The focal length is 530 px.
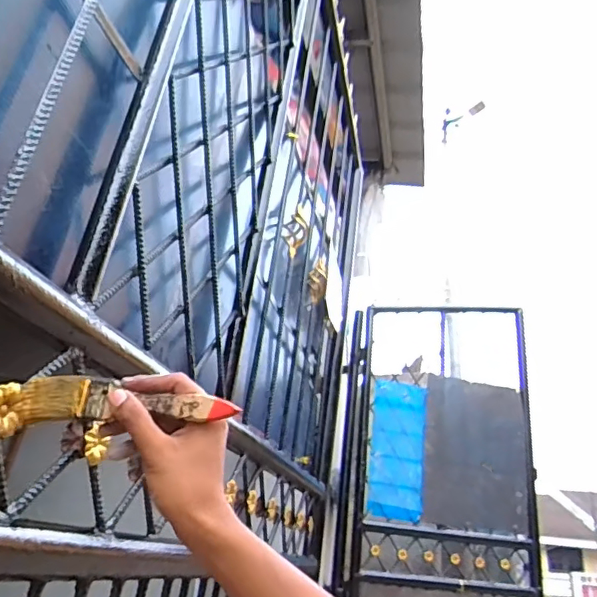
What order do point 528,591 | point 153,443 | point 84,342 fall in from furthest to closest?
1. point 528,591
2. point 84,342
3. point 153,443

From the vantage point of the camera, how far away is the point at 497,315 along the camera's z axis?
2.733m

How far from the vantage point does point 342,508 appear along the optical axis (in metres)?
2.308

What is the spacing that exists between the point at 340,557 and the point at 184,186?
6.194 feet

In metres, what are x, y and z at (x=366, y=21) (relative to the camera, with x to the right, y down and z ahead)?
(0.321, -1.299, 2.530)

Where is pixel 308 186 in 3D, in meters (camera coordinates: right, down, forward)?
(0.027, -0.295, 1.409)

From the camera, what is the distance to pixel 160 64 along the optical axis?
646 mm

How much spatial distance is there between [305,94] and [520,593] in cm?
218.9

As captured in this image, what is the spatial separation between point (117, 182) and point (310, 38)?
1.002 metres

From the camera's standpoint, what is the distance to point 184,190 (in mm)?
871

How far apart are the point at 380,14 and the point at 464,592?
103.11 inches

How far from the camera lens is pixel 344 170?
1810 millimetres

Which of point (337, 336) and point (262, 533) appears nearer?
point (262, 533)

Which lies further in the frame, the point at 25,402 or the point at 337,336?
the point at 337,336

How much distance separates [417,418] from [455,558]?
60.6 cm

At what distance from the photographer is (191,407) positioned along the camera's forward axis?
1.362 ft

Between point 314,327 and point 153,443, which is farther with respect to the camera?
point 314,327

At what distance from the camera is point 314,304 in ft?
4.729

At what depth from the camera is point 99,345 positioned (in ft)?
1.718

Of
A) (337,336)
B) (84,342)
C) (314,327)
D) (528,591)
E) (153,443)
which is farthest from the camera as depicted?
(528,591)

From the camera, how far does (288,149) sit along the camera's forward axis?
4.023 ft

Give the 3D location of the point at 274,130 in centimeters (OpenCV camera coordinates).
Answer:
(-4.9, -34.0, 108.5)

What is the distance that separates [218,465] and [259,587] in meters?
0.091
